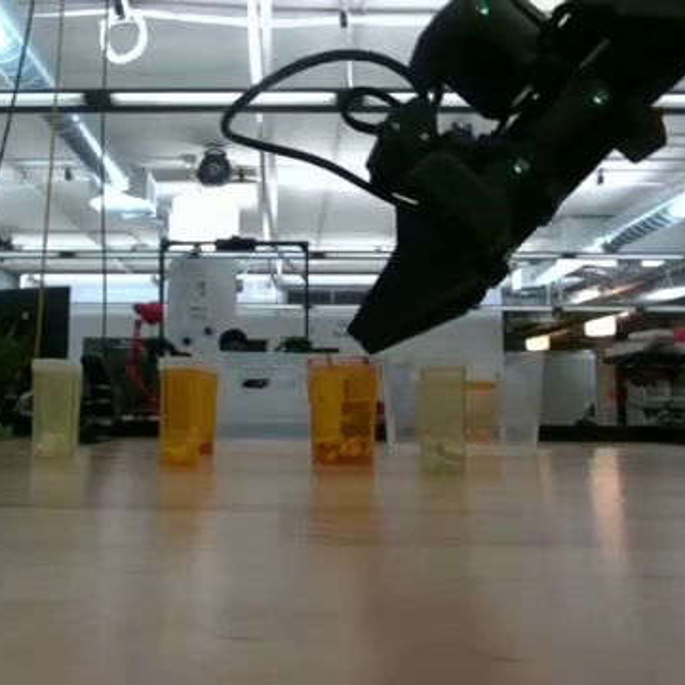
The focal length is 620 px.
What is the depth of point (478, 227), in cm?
29.7
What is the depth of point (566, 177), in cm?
36.3
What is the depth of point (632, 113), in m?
0.36
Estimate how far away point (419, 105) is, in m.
0.36
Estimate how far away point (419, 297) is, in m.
0.34
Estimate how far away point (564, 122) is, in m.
0.36
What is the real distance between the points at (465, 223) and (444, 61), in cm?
14.2
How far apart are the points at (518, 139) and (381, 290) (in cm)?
12.1
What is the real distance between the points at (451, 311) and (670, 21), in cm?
20.2
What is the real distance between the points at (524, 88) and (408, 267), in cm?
13.3
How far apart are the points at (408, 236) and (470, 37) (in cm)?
12.9
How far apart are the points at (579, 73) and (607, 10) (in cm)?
3.5
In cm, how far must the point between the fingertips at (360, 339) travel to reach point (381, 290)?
5.2
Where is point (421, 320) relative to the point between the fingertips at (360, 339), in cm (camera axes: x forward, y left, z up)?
2.7, -4.5, 1.3
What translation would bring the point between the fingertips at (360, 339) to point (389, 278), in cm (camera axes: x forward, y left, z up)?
-4.5, -1.0, 3.4
